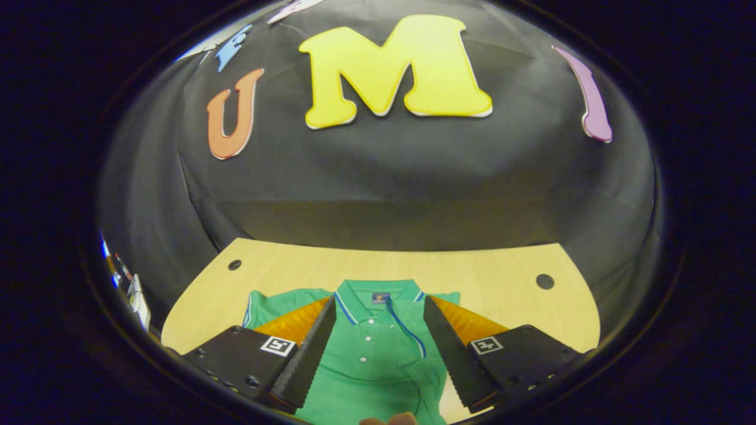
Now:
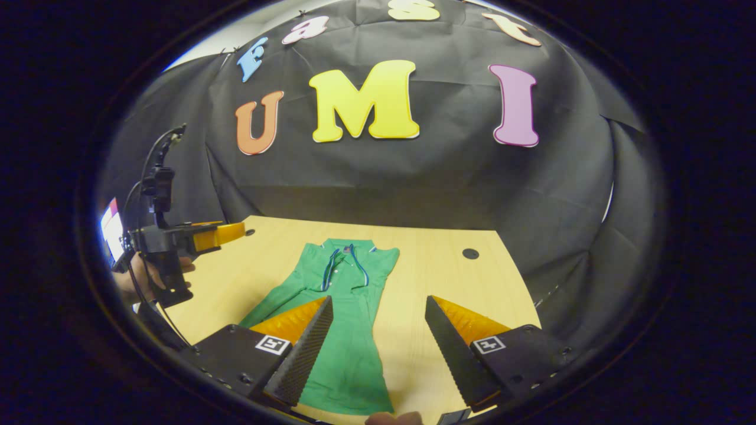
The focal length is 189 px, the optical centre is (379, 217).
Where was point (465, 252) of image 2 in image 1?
[539, 280]
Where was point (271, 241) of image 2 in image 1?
[265, 278]
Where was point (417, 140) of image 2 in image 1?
[489, 121]
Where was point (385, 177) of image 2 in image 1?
[437, 182]
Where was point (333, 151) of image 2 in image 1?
[344, 142]
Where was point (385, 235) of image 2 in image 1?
[429, 267]
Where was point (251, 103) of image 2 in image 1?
[224, 91]
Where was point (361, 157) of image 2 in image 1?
[393, 148]
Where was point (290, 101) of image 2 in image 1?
[272, 77]
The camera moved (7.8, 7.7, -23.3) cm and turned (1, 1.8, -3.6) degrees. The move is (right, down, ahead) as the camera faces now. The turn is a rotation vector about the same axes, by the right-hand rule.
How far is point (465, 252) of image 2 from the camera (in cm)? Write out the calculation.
In image 1: (539, 280)
Lens distortion: too large to triangulate
Depth ≈ 52.6 cm
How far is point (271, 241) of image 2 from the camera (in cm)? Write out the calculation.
In image 1: (265, 278)
Lens distortion: too large to triangulate
Depth ≈ 59.9 cm
